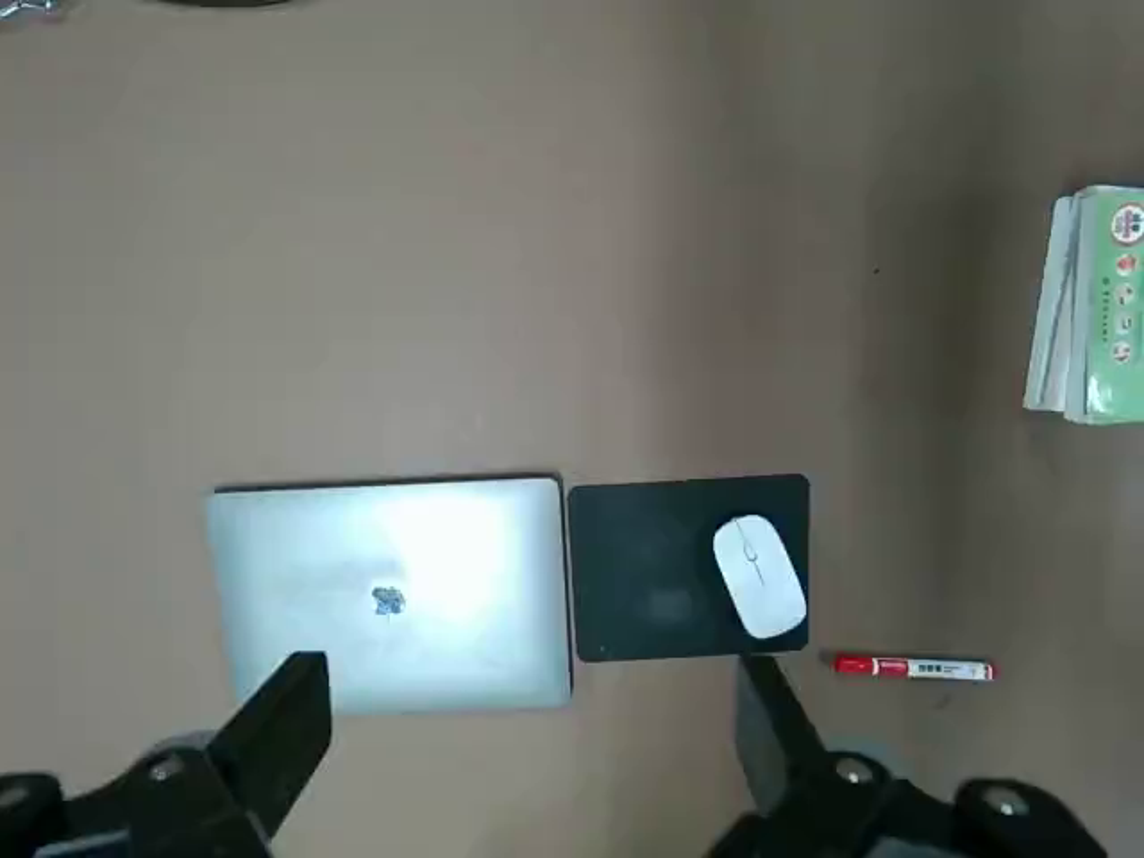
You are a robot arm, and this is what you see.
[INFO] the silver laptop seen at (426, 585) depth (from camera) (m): 0.603
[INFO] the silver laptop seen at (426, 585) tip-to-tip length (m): 0.303
